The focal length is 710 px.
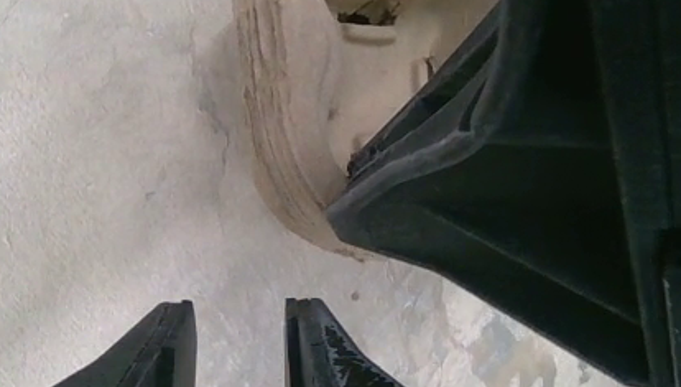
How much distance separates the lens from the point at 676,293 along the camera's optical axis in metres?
0.092

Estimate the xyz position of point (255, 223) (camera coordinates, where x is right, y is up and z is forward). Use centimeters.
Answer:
(-2.9, -1.0, 23.9)

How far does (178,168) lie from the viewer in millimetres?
225

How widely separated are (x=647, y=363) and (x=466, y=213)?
0.040m

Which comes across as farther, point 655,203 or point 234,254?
point 234,254

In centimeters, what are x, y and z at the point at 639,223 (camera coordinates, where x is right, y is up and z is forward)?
(3.6, -0.4, 8.9)

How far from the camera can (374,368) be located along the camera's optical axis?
0.105 meters

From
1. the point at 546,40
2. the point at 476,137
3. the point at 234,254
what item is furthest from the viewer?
the point at 234,254

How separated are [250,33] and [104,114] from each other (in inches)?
2.46

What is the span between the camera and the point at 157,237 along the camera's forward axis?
8.66 inches

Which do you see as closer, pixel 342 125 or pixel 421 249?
pixel 421 249

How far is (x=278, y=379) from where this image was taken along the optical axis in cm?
23.9

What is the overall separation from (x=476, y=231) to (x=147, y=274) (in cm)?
12.1

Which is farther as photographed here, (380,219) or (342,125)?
(342,125)

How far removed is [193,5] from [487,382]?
183 mm

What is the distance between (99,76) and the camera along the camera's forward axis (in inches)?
8.43

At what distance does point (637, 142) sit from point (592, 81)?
1.1cm

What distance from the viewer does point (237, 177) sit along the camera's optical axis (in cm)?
23.6

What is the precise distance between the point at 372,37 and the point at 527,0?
16.0cm

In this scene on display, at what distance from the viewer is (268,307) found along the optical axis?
23.9 cm

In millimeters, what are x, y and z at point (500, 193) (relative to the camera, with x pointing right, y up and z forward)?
(28, 0, 126)

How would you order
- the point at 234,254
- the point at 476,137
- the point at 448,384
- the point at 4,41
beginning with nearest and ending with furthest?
1. the point at 476,137
2. the point at 4,41
3. the point at 234,254
4. the point at 448,384

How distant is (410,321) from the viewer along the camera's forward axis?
26.9cm
